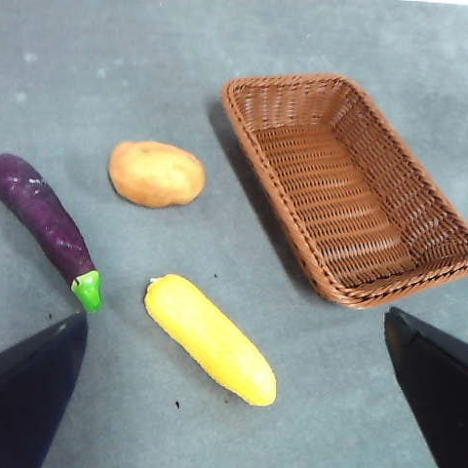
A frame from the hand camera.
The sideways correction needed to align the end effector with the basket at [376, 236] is 15.5 centimeters to the right.
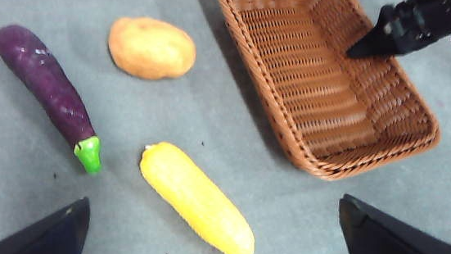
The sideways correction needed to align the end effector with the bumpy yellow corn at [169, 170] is 4.1 centimeters to the left.
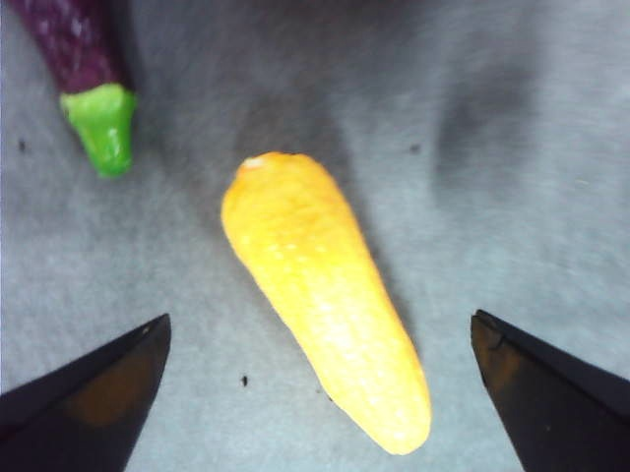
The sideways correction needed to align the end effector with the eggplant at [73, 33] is 7.3 centimeters to the left.
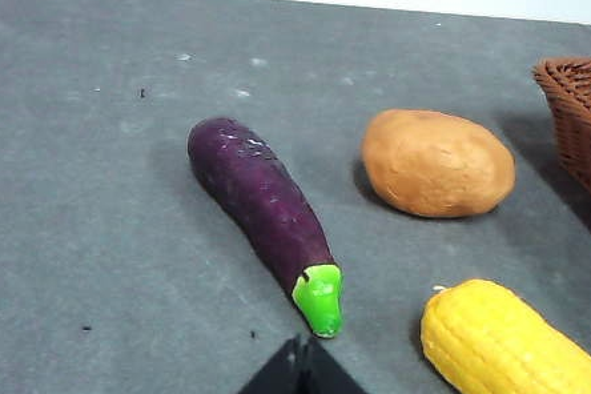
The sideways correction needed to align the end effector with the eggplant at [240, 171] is 3.3 centimeters to the left.
